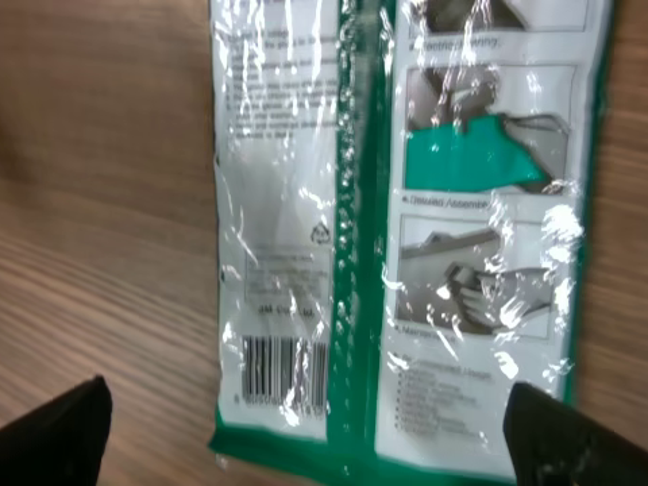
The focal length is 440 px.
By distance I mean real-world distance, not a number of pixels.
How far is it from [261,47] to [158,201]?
0.273 feet

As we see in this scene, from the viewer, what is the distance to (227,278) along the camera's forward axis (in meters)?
0.195

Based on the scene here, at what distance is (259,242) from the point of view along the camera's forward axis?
18.7cm

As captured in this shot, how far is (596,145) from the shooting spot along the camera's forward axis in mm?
142

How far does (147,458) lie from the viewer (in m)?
0.235

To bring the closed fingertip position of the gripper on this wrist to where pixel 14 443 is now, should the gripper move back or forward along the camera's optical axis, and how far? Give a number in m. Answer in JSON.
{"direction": "back", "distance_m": 0.031}

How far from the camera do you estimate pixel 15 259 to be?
0.239 metres

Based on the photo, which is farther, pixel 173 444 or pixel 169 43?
pixel 173 444

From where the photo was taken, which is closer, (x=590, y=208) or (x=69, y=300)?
(x=590, y=208)

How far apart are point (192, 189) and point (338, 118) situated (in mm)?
74

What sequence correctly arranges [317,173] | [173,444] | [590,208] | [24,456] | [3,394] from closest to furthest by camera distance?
[24,456] → [590,208] → [317,173] → [173,444] → [3,394]

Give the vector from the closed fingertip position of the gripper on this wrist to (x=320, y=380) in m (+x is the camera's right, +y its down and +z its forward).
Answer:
(0.002, 0.024, 0.094)

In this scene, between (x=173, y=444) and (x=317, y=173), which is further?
(x=173, y=444)

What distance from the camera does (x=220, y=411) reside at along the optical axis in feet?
0.686

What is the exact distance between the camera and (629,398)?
0.501ft

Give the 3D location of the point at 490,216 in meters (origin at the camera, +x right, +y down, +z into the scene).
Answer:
(0.057, -0.009, 0.153)

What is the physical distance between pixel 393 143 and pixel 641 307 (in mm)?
98

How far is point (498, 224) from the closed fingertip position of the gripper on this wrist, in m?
0.095

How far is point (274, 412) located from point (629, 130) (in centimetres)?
17.4

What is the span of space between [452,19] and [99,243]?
0.187m

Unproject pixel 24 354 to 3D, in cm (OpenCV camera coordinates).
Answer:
(-17.8, 6.6, 25.2)

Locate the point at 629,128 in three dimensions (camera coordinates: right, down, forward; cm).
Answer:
(9.5, -3.5, 13.8)

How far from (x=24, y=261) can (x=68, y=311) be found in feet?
0.127

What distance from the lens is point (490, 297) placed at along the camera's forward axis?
16.0 cm

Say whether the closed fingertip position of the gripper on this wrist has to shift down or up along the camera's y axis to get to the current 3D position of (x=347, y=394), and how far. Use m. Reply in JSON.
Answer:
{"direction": "down", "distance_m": 0.029}

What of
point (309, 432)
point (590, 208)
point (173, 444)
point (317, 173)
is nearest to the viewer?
point (590, 208)

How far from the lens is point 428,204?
158mm
